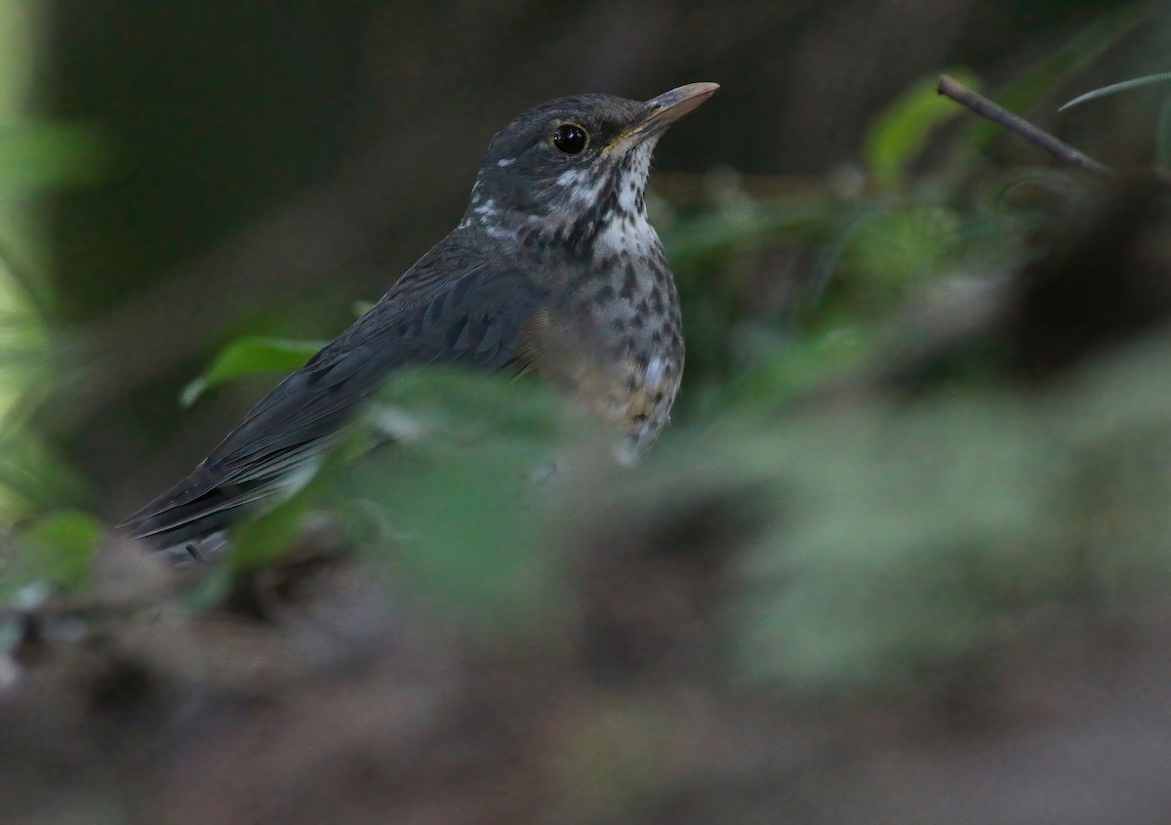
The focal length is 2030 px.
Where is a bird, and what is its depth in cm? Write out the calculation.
Pixel: (486, 308)
Edge pixels: (144, 542), (715, 87)
Size in pixels = √((715 - 144)² + (542 - 87)²) = 730 px
Real size ≈ 18.3 cm
Distance from the camera = focal length × real size / size in pixels = 2030 × 18.3 / 730 = 50.9 cm
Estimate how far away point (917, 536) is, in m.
0.29
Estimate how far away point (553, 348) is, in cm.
49.2
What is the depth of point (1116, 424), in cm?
29.3
